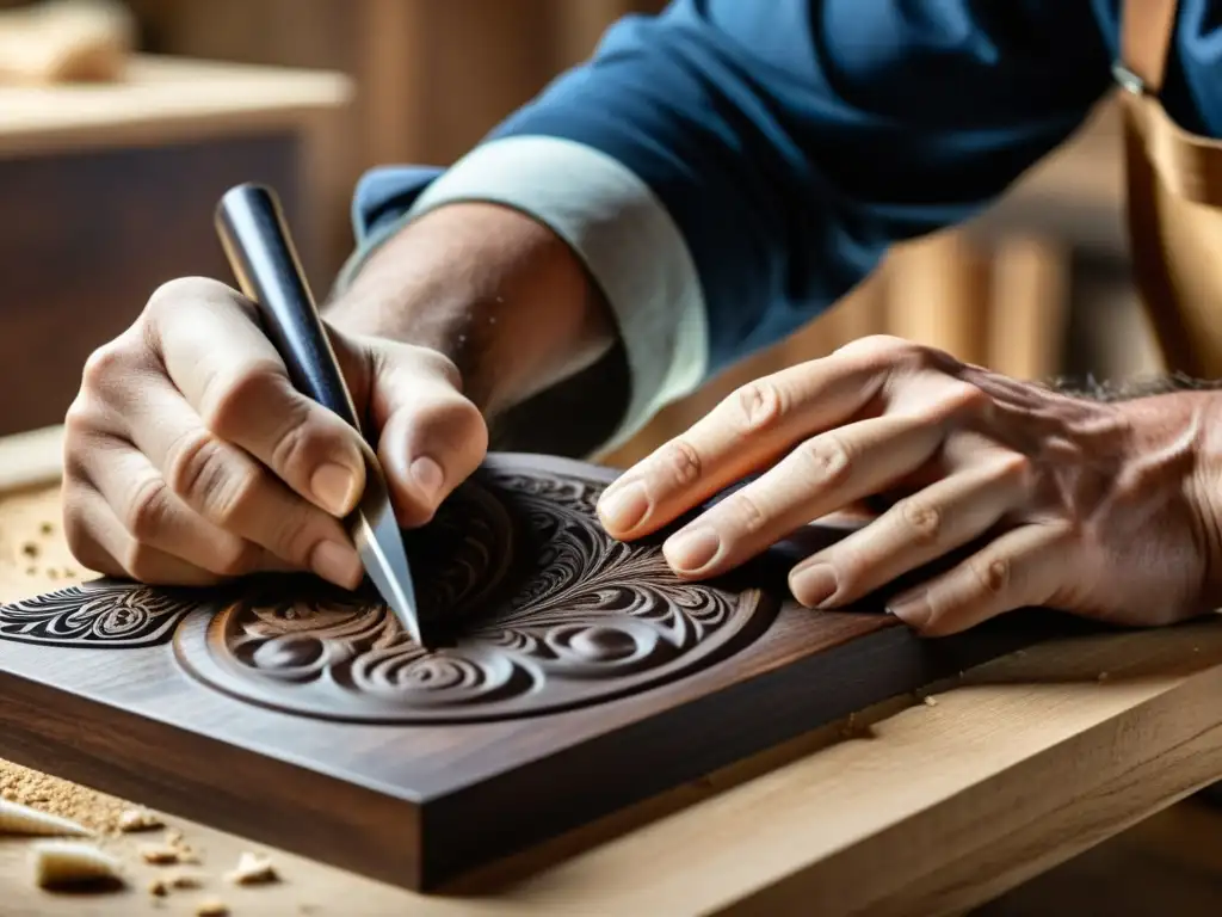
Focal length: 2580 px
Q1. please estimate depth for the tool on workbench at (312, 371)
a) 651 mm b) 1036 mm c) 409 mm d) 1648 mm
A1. a) 651 mm

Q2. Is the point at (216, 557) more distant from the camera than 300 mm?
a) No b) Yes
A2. b) Yes

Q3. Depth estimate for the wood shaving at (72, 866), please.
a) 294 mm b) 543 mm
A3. b) 543 mm

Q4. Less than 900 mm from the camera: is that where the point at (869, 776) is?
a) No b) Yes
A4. b) Yes

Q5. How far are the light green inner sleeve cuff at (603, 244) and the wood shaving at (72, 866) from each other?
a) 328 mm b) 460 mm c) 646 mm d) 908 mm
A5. a) 328 mm

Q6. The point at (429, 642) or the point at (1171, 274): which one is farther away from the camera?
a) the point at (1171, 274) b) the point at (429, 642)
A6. a) the point at (1171, 274)

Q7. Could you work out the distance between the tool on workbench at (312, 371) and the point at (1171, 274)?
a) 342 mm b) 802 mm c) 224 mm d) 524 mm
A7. a) 342 mm

